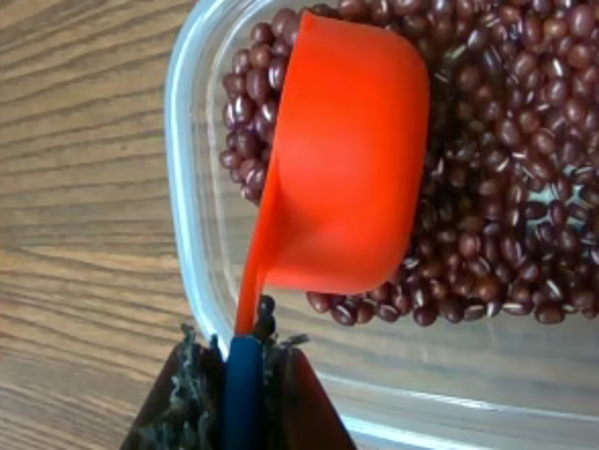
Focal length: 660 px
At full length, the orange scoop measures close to 58 mm.
